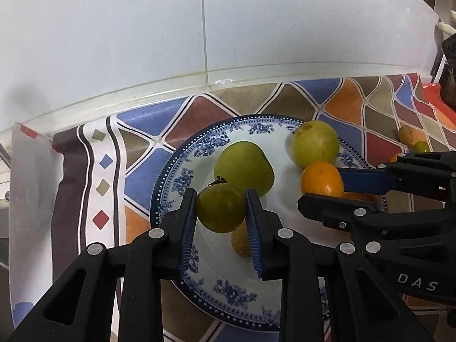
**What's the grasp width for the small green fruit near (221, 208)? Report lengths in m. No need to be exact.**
To fit around the small green fruit near (221, 208), the fingers should spread 0.03 m.

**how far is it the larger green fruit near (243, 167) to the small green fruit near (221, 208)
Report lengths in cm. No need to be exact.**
The actual distance between the larger green fruit near (243, 167) and the small green fruit near (221, 208) is close to 6 cm.

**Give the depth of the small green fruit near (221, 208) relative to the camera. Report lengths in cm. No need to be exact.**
In camera coordinates, the small green fruit near (221, 208) has a depth of 10 cm.

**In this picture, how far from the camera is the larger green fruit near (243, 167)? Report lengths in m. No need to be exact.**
In this image, the depth of the larger green fruit near (243, 167) is roughly 0.15 m.

